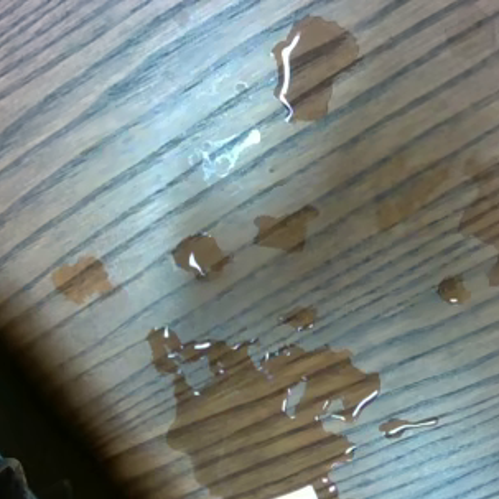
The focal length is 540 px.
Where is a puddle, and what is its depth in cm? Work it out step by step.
Pixel: (317, 51)
Edge pixels: (274, 50), (331, 83)
Apparent span = sqrt((331 - 274)^2 + (83 - 50)^2) = 66 px
Real span: about 2.0 cm
Depth = focal length * real span / apparent span = 540 * 2.0 / 66 = 16.4 cm
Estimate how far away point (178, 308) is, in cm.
19.0
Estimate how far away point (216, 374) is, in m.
0.197
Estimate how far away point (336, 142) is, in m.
0.171
